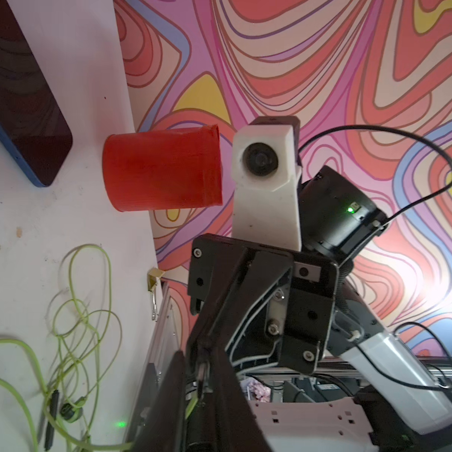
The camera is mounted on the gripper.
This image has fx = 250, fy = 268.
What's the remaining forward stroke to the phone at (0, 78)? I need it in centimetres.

Estimated 13.4cm.

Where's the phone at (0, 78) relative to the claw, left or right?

Left for the phone at (0, 78).

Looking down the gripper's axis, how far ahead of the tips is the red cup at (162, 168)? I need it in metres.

Roughly 0.255m.

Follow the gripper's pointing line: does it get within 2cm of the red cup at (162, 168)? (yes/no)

no

